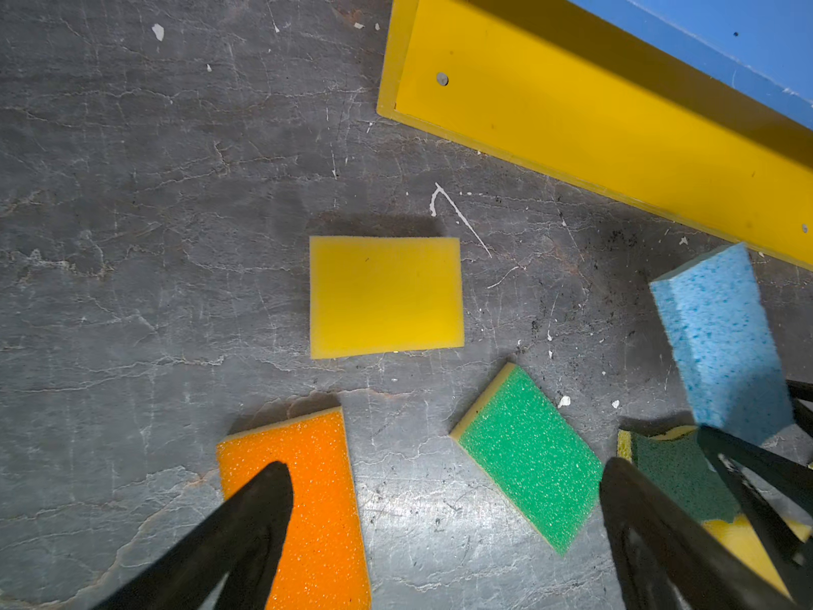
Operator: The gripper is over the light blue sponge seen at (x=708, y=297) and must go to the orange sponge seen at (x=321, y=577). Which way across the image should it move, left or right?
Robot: Left
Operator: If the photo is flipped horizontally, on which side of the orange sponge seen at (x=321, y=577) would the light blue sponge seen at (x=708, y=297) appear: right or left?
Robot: Left
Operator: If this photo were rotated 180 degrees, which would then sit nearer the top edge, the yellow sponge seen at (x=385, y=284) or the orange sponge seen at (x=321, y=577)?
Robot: The orange sponge
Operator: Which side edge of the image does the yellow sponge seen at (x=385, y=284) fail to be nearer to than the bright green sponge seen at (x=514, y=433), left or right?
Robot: Right
